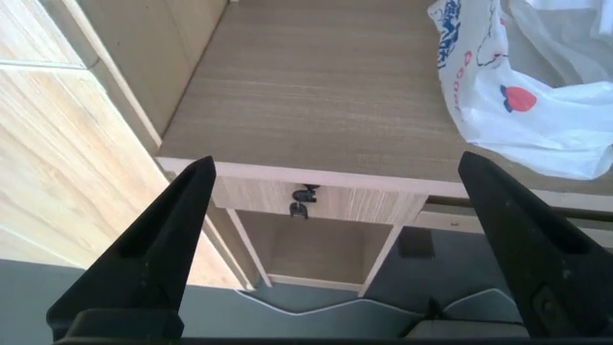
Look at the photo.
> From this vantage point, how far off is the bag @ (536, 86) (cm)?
25.3cm
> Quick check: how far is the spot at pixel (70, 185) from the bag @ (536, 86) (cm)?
57.8cm
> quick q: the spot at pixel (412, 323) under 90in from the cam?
yes
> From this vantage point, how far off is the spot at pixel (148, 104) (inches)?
13.5in
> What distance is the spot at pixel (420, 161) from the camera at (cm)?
35.1cm
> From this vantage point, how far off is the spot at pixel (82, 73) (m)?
0.272m
